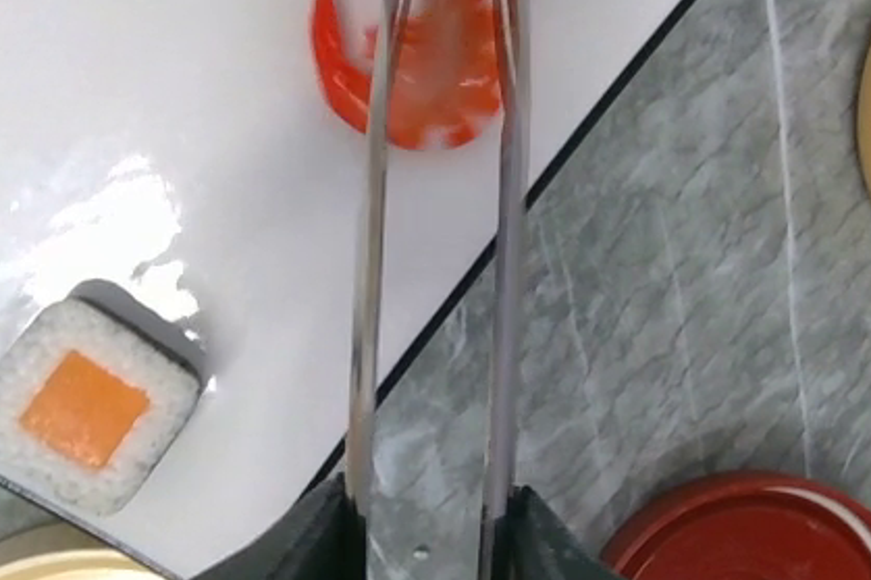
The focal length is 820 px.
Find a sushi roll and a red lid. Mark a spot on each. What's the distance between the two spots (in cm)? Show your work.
Sushi roll: pixel (84, 404), depth ≈ 18.3 cm
Red lid: pixel (768, 560), depth ≈ 27.3 cm
Difference across the image ≈ 19.6 cm
Depth difference = 27.3 - 18.3 = 9.0 cm
Distance = √(difference across the image² + depth difference²) = √(19.6² + 9.0²) = 21.6 cm
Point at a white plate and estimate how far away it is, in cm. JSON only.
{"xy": [75, 98], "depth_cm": 18.4}
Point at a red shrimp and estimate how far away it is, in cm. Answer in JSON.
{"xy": [445, 98], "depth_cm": 18.2}
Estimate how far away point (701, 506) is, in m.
0.27
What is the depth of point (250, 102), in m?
0.19
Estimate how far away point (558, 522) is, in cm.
12.2
